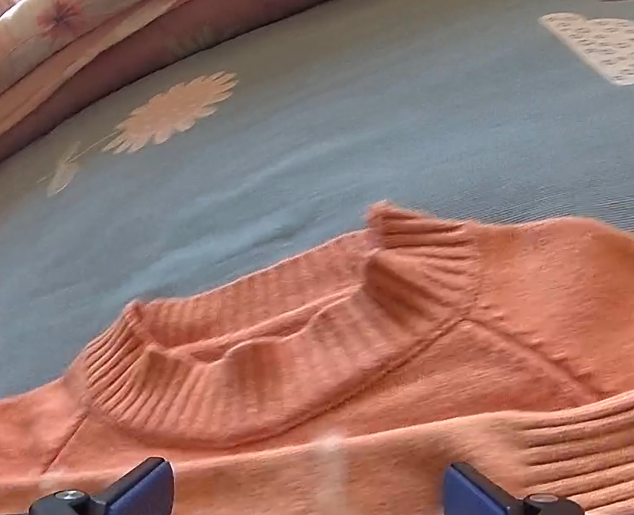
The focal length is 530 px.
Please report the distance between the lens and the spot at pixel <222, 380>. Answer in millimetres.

Roughly 217 mm

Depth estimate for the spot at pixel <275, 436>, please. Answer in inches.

Roughly 7.6 in

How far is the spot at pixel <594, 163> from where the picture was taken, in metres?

Roughly 0.233 m

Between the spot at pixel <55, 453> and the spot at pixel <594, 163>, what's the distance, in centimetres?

Roughly 29.8 cm

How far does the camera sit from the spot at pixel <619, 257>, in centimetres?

Roughly 17.9 cm

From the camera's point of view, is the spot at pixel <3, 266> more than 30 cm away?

Yes

